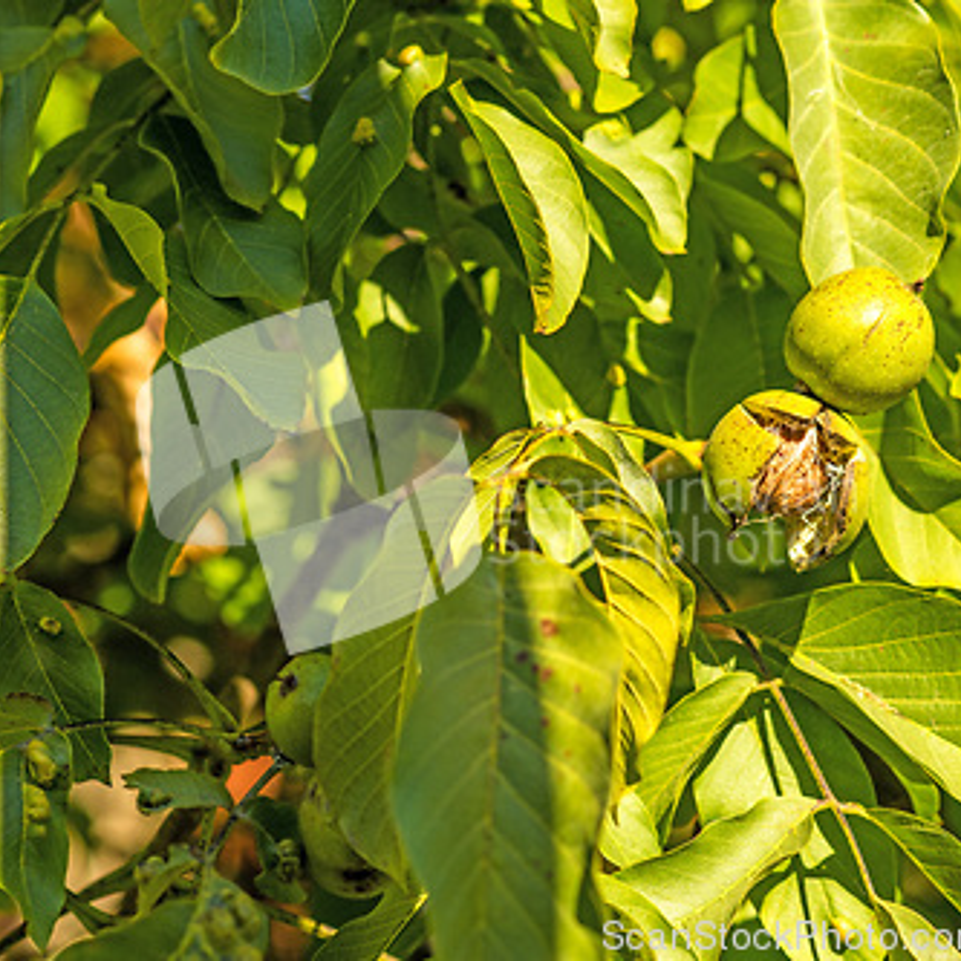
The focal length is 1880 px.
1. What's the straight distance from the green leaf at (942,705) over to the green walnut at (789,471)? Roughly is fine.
Estimated: 0.08 m.
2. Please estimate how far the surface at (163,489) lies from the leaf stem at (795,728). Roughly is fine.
Around 0.20 m, point to point.
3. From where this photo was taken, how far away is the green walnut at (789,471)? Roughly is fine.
0.50 m from the camera.
